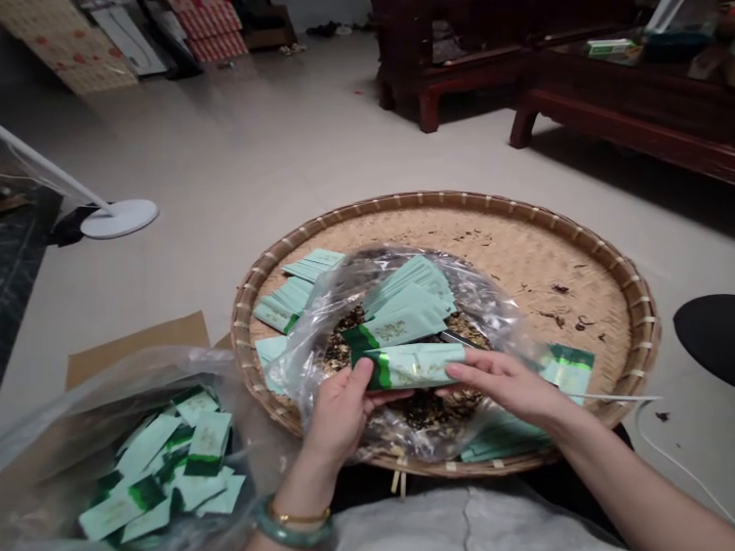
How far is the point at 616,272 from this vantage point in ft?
1.72

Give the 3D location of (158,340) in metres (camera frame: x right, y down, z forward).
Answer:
(-0.448, 0.183, 0.733)

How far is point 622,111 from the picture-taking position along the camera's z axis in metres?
1.10

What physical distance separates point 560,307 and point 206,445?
2.170 ft

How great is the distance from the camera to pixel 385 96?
2.13 meters

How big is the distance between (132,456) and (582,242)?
3.211 feet

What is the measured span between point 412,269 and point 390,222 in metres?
0.36

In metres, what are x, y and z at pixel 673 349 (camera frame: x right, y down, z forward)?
(0.865, 0.278, 0.855)

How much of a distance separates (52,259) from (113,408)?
1369mm

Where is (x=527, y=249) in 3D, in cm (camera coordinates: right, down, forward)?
(33.2, -7.2, 63.7)

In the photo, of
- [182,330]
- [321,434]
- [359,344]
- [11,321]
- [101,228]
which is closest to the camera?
[321,434]

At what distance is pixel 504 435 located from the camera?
14.58 inches

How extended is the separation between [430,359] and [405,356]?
0.98 inches

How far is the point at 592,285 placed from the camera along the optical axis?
551 mm

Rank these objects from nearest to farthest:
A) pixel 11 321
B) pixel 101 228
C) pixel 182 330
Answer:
pixel 182 330, pixel 11 321, pixel 101 228

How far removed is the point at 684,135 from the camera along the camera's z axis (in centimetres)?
98.6

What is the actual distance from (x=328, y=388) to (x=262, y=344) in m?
0.29

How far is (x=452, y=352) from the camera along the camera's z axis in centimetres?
32.1

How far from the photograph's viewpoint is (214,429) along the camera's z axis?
0.56m

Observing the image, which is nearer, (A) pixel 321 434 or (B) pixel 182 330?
(A) pixel 321 434

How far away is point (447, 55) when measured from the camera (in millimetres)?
1563

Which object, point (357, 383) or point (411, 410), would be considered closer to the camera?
point (357, 383)

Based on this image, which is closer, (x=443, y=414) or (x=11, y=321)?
(x=443, y=414)
